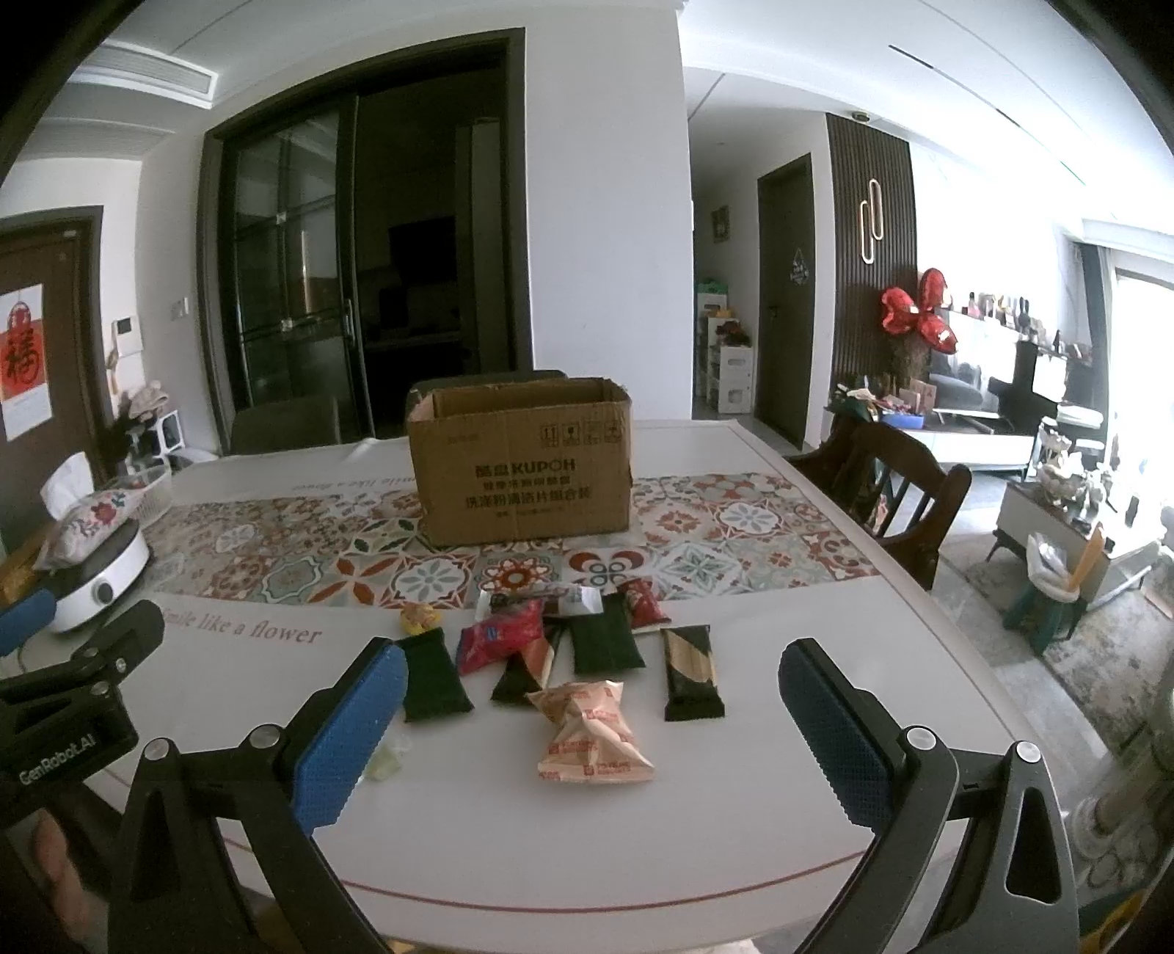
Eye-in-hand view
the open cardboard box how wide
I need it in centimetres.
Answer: 22.8 cm
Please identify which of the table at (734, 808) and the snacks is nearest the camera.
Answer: The table
